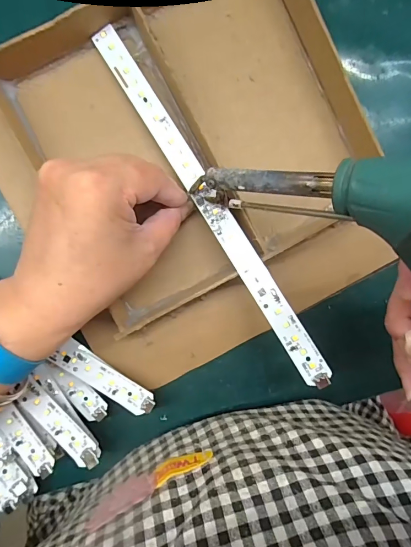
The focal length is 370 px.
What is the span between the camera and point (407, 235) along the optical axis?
15.4cm

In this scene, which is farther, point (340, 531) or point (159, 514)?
point (159, 514)

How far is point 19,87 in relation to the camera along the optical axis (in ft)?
0.876

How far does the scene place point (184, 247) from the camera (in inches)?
11.13

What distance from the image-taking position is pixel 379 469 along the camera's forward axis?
0.182 metres

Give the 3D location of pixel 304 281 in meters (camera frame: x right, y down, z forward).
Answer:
(0.079, 0.006, 0.290)

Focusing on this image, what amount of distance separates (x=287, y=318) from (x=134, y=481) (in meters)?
0.134

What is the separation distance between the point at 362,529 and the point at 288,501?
3.2cm

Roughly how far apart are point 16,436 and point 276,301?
0.198m

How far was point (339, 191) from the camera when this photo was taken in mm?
170

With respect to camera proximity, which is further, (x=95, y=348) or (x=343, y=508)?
(x=95, y=348)

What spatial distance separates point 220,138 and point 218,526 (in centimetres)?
24.5

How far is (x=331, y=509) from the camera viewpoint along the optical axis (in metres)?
0.166

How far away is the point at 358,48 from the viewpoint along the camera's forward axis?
28.7 cm

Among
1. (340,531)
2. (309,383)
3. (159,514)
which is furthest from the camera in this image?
(309,383)

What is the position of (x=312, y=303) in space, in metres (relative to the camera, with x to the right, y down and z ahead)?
(0.085, 0.024, 0.291)

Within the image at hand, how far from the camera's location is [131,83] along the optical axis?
26.4 cm

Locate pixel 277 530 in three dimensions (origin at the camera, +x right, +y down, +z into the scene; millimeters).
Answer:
(32, 115, 164)

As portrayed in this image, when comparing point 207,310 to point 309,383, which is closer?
point 309,383

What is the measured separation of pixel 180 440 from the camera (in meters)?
0.235

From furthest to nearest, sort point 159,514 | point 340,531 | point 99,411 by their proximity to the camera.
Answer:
point 99,411
point 159,514
point 340,531

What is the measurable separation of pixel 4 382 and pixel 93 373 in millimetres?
72

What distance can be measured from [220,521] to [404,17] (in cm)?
37.0
